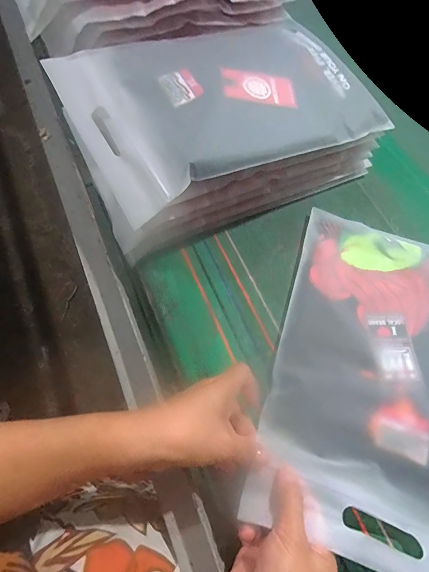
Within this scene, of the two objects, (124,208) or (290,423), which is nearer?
(290,423)

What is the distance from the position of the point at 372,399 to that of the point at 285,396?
0.094 m

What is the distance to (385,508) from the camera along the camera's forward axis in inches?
12.11

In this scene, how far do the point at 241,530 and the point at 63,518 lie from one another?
17.2 cm

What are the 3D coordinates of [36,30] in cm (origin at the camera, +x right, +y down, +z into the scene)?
(-21.6, -31.0, 40.9)

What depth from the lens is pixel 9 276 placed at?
1284 millimetres

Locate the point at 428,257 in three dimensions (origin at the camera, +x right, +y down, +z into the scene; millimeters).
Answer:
(269, -36, 423)

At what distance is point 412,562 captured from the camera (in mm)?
285

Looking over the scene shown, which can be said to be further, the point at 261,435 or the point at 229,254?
the point at 229,254

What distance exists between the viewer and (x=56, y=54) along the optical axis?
0.422m

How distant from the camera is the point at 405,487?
316 millimetres

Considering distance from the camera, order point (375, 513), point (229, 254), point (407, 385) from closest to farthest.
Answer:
1. point (375, 513)
2. point (407, 385)
3. point (229, 254)

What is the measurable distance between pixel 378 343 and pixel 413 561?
19.2cm

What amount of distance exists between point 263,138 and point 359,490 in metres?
0.367

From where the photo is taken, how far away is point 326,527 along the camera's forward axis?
0.283 meters

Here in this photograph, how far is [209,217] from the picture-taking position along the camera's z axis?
42.0 cm

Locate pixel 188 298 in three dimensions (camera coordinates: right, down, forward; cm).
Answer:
(-3.1, 1.5, 40.3)

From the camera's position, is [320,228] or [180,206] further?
[320,228]

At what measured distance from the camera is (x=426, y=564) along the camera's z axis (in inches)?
11.31

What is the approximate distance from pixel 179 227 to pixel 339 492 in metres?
0.314

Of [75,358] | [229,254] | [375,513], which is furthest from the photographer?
[75,358]

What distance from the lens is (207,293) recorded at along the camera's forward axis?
40.6cm

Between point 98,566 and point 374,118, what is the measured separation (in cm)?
56.4
